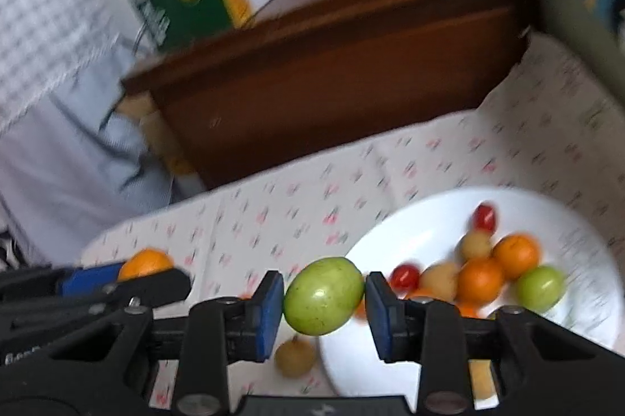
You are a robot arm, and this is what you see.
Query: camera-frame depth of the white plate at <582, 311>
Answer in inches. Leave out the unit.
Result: 8.6
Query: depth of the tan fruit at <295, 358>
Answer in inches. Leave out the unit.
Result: 10.5
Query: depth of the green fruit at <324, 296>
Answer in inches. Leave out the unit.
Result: 5.5
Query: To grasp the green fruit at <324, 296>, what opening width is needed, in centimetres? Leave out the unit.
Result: 3.1
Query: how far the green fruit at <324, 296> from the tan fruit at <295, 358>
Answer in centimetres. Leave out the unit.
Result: 15.2
